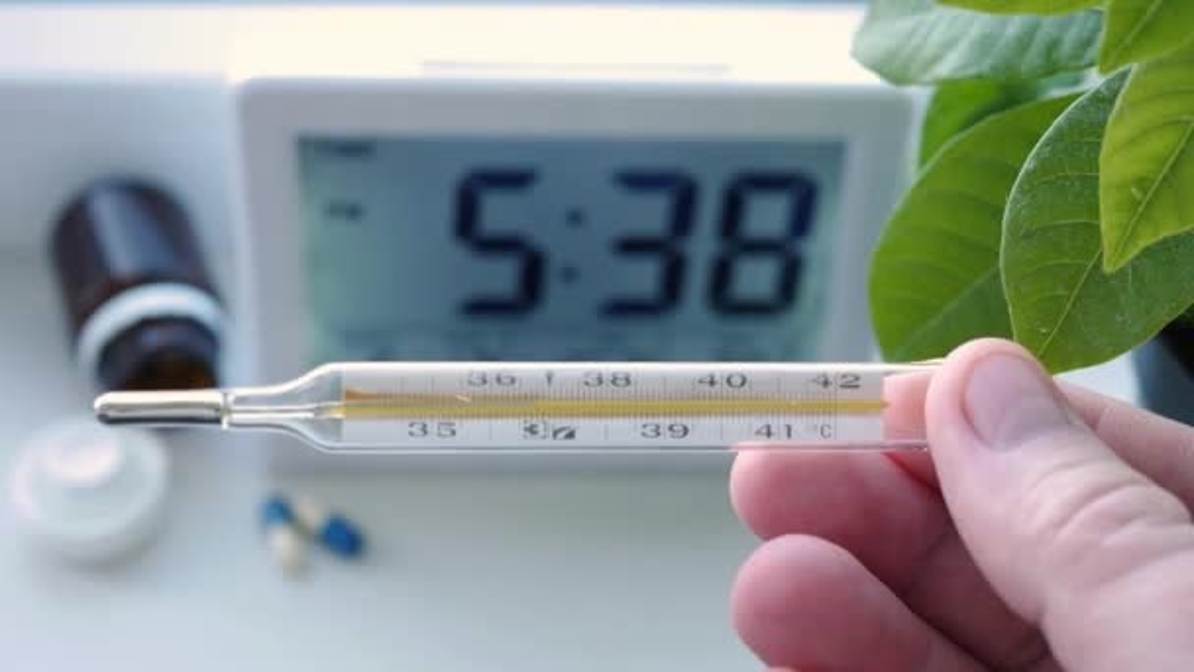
- Where along the depth axis is point <617, 421>, counting from the camera?
a: 273.2 centimetres
b: 150.0 centimetres
c: 45.2 centimetres
d: 82.3 centimetres
- c: 45.2 centimetres
- How far away does the time display 5:38 sit from the point where this was shot?
a: 119.1 centimetres
b: 54.7 centimetres
c: 80.7 centimetres
- b: 54.7 centimetres
- Tell me the distance from the viewpoint to point <277, 63>.
a: 26.0 centimetres
b: 51.3 centimetres
c: 36.6 centimetres
d: 72.1 centimetres
- b: 51.3 centimetres
- Need depth of the white jar lid from the camera.
a: 129.5 centimetres
b: 54.7 centimetres
c: 84.1 centimetres
- b: 54.7 centimetres
- how far away is point <464, 474> from the blue and white capsule @ <283, 535>
a: 3.0 centimetres
b: 4.6 centimetres
- b: 4.6 centimetres
